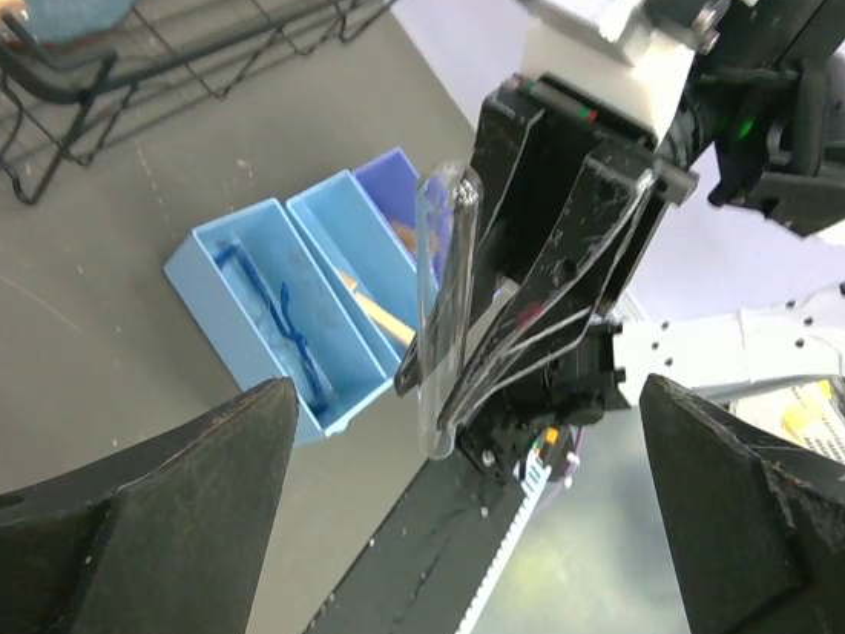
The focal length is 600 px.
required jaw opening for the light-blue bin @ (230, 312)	9.7 centimeters.
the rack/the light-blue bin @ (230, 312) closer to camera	The light-blue bin.
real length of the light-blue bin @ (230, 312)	17.1 centimeters.
